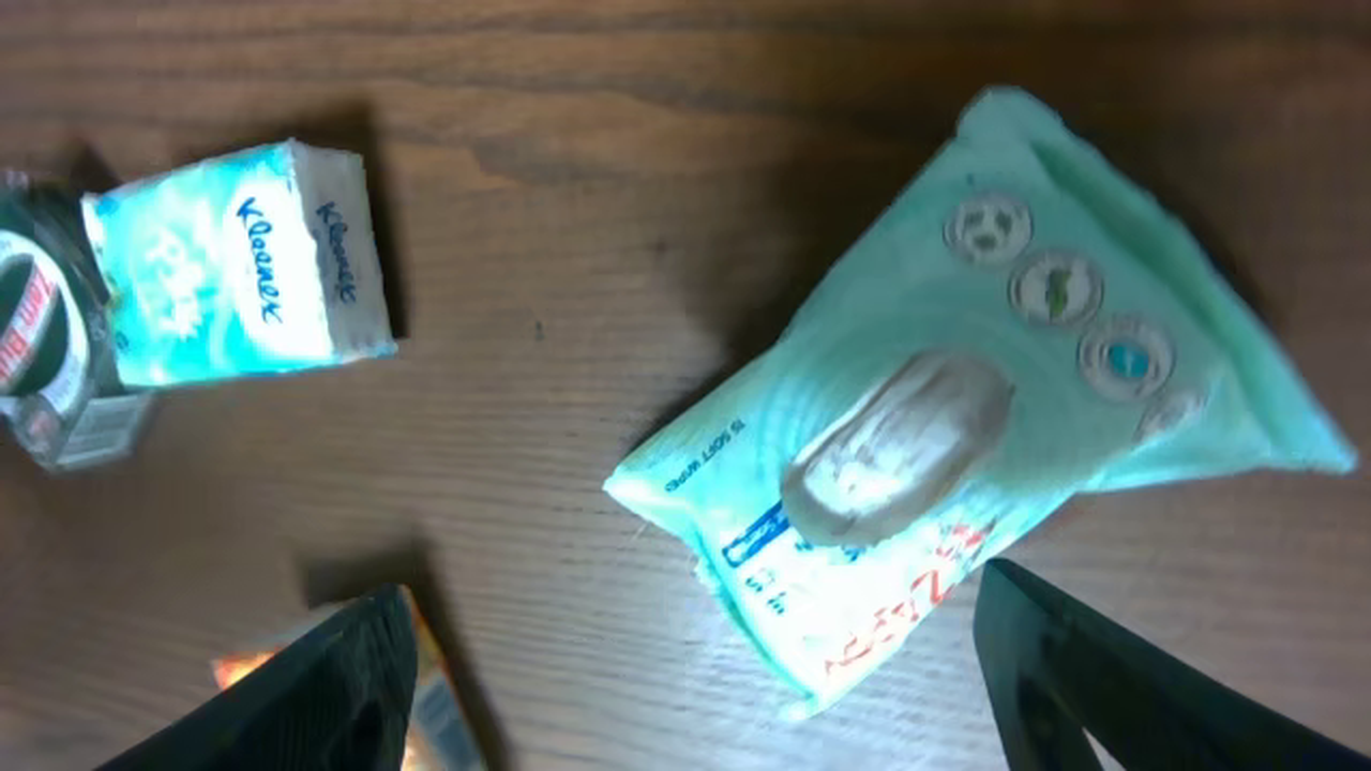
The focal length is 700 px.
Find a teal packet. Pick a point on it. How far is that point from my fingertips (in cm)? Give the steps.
Where the fingertips would meet: at (678, 637), depth ≈ 9.5 cm
Teal packet: at (1020, 360), depth ≈ 11.7 cm
Ahead = object depth − fingertip depth = 11.7 − 9.5 = 2.2 cm
Right of the fingertips ≈ 5.8 cm
Down from the fingertips ≈ -3.8 cm
Total distance = √(ahead² + right² + down²) = √(2.2² + 5.8² + (-3.8)²) = 7.3 cm
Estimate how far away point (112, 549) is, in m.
0.236
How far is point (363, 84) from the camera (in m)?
0.182
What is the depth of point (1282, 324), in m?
0.129
